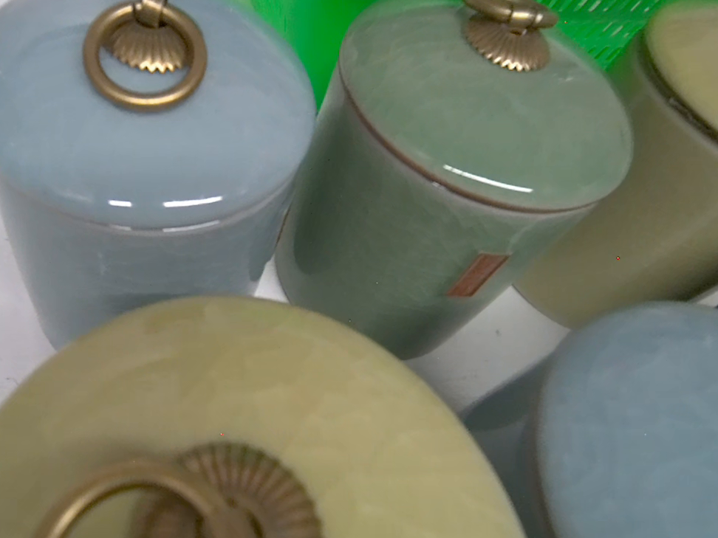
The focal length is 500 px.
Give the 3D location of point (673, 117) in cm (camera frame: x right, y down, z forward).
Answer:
(8.5, -3.9, 17.6)

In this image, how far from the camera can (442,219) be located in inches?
5.23

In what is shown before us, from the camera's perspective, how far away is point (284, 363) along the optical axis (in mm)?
70

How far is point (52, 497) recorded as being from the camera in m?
0.052

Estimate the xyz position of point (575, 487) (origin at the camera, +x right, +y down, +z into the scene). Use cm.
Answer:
(3.3, 3.3, 8.8)

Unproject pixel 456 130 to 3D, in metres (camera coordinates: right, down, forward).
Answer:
(0.020, -0.029, 0.127)

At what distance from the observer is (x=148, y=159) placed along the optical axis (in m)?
0.089

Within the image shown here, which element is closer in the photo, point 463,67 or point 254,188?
point 254,188

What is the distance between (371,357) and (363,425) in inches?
0.42

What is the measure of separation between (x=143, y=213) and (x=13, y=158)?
0.088 ft

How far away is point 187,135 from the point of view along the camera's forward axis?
0.093 m

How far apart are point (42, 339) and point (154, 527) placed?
12.5 centimetres

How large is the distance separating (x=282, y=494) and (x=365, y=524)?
0.011 meters

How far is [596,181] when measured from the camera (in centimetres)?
13.9

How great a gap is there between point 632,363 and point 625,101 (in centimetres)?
11.0

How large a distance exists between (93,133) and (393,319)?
0.352ft

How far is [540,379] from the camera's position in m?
0.106

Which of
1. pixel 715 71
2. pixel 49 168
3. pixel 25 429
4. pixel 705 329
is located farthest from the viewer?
pixel 715 71

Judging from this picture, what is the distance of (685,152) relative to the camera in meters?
0.176

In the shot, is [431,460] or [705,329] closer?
[431,460]

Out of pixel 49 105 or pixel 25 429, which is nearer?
pixel 25 429

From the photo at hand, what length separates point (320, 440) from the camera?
2.57 inches

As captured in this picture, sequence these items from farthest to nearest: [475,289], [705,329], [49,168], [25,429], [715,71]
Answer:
[715,71] → [475,289] → [705,329] → [49,168] → [25,429]
